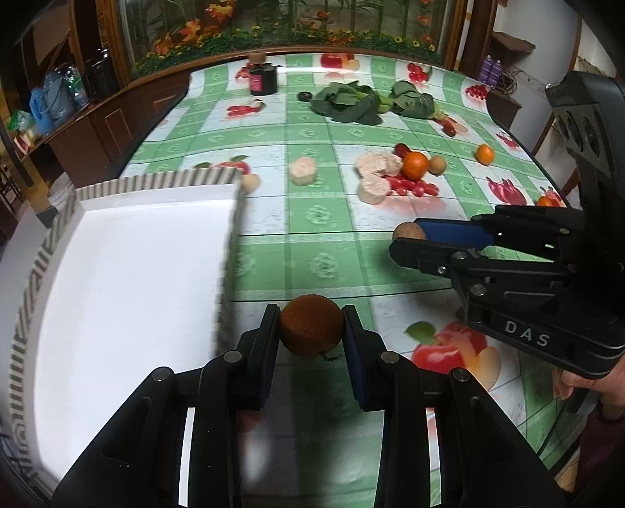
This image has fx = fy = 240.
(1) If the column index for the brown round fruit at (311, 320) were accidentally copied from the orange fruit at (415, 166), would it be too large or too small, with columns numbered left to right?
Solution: too large
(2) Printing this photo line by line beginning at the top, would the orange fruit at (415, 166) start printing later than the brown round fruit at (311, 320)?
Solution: no
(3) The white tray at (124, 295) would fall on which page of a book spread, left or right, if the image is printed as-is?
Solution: left
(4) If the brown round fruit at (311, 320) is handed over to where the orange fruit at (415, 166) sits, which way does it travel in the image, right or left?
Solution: right
